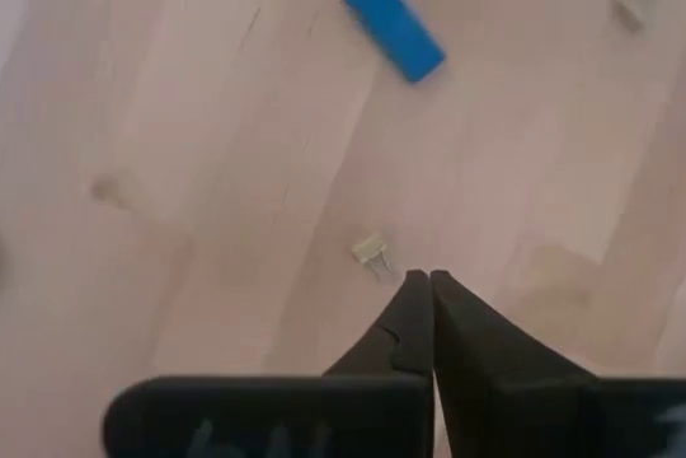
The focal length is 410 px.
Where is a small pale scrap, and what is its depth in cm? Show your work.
Location: (370, 249)
Edges: (364, 239), (385, 275)
Span in pixels = sqrt((385 - 364)**2 + (275 - 239)**2) = 42 px
Actual span ~ 2.0 cm
Depth = focal length * actual span / span in pixels = 410 * 2.0 / 42 = 19.5 cm
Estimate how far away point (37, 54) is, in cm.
16.7
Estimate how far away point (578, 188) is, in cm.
20.5
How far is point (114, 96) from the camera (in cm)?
17.2
